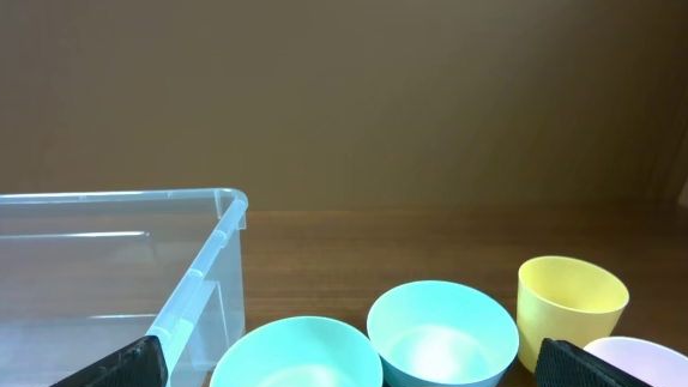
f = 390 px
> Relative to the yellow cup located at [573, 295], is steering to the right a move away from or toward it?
toward
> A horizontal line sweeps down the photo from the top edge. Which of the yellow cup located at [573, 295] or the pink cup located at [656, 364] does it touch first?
the yellow cup
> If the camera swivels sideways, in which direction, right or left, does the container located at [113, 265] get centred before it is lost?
left
